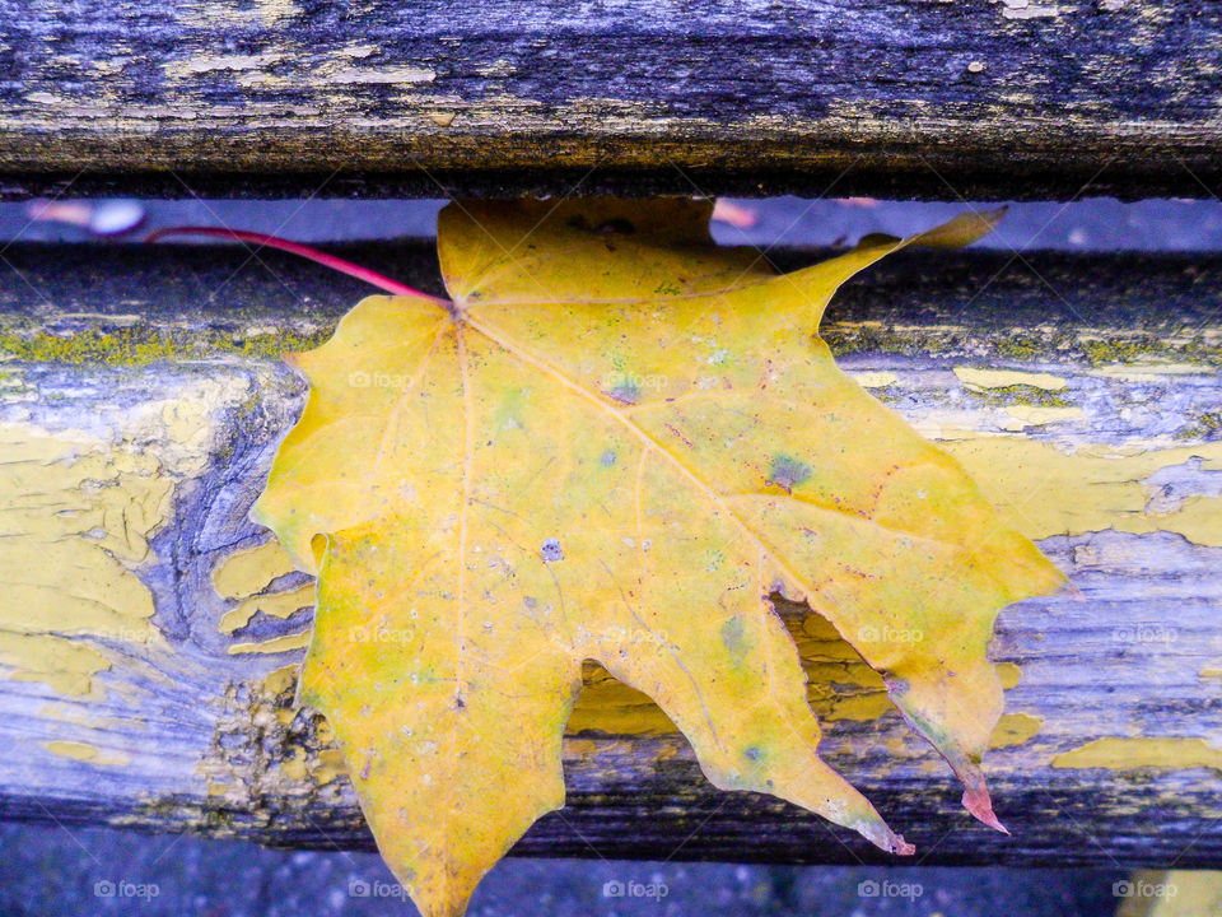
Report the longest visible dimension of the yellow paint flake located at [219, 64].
My estimate is 1.3 centimeters.
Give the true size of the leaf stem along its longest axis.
3.8 centimeters or so.
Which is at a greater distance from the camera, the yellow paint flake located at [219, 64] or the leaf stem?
The leaf stem is farther.
